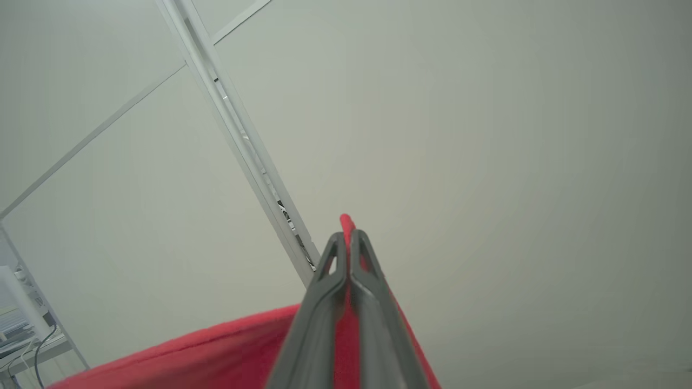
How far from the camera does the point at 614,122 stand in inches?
17.78

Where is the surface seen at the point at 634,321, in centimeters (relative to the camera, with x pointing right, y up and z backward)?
(58.9, -21.4, -51.5)

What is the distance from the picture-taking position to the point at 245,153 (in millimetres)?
617

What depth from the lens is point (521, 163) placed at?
1.665ft

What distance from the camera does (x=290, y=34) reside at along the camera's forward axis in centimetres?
55.2

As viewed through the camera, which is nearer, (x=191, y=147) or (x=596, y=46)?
(x=596, y=46)

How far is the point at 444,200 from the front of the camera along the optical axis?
561mm

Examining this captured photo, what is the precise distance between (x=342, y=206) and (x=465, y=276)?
31.6 cm

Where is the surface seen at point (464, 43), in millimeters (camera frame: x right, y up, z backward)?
(217, 321, -484)

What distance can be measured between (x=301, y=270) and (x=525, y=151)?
0.55 m

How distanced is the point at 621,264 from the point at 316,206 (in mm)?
634

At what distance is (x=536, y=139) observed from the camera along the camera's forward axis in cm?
49.1

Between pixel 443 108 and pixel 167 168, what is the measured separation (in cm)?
66.9

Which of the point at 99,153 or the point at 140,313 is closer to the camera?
the point at 99,153

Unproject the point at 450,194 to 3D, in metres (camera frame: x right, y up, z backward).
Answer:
(0.216, 0.046, -0.555)

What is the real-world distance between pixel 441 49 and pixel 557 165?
0.31 metres

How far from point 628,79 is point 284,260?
2.505ft

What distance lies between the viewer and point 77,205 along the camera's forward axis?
774mm

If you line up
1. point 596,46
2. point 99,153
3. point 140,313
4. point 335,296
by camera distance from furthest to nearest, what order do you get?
point 140,313
point 99,153
point 596,46
point 335,296

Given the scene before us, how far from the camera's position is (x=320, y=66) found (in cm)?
55.4

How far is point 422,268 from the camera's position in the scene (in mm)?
609

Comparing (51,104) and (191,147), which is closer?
(191,147)

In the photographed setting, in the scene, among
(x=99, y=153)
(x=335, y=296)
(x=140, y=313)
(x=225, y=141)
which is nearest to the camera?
(x=335, y=296)
